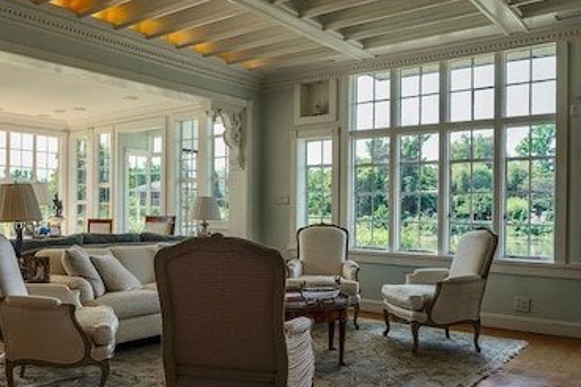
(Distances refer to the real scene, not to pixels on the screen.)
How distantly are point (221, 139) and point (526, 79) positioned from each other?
3796 millimetres

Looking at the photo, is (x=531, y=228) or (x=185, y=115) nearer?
(x=531, y=228)

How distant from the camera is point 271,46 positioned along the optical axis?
21.1 ft

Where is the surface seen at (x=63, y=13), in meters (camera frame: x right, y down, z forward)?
(-1.98, -1.58, 4.83)

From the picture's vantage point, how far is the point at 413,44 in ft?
21.2

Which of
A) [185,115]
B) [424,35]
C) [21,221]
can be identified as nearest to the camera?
[21,221]

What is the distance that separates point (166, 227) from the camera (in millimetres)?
7819

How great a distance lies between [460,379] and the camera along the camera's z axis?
409 centimetres

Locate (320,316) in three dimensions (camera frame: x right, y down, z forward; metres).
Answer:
(0.21, 0.89, 4.14)

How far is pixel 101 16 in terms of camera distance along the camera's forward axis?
5.25 meters

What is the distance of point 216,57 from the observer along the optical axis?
670cm

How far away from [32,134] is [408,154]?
6.86 meters

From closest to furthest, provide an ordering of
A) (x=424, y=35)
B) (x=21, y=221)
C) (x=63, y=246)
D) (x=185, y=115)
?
(x=21, y=221)
(x=63, y=246)
(x=424, y=35)
(x=185, y=115)

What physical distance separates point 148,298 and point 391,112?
3.70 meters

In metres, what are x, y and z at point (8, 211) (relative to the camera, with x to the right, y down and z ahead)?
(-2.24, 0.14, 4.27)

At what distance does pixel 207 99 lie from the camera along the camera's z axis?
6.88m

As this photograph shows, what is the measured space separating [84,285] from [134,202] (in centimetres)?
517

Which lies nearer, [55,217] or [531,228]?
[531,228]

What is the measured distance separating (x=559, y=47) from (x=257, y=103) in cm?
346

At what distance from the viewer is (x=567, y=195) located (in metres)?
5.87

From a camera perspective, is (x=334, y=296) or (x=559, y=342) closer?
(x=334, y=296)

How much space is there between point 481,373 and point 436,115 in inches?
126

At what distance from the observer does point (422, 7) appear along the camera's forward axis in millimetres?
5211
